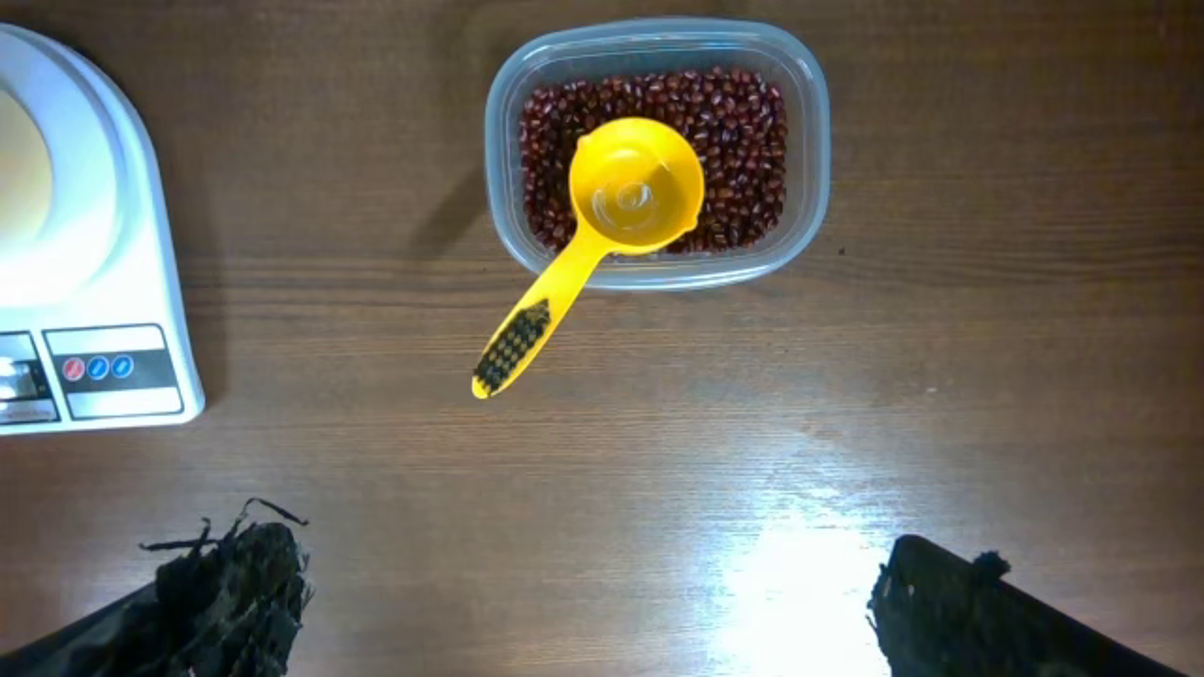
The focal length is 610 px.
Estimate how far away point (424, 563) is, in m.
0.393
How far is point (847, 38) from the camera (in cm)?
34.5
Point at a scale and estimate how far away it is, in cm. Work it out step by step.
Pixel: (98, 369)
Edge pixels: (102, 74), (102, 427)
Size in the image = 427 - 74 = 353 px
Real size ≈ 20.0 cm
Depth = focal length · real size / size in the image = 610 · 20.0 / 353 = 34.6 cm
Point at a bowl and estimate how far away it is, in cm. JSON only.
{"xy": [649, 46], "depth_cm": 28.0}
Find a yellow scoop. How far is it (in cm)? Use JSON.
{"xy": [636, 168], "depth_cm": 29.3}
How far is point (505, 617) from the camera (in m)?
0.400
